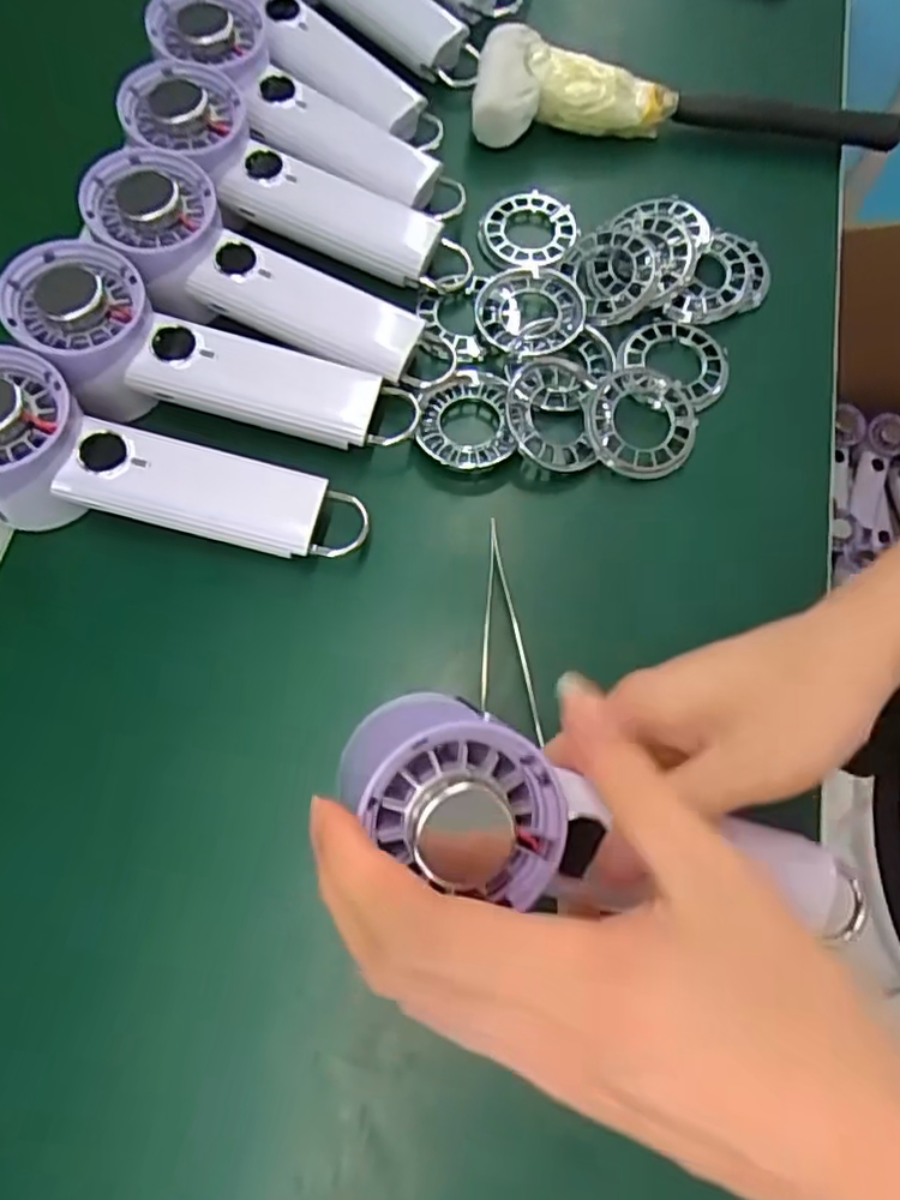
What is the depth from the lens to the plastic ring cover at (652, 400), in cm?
37.6
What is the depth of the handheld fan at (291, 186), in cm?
40.0
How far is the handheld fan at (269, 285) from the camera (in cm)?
37.4
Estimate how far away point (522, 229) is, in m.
0.42
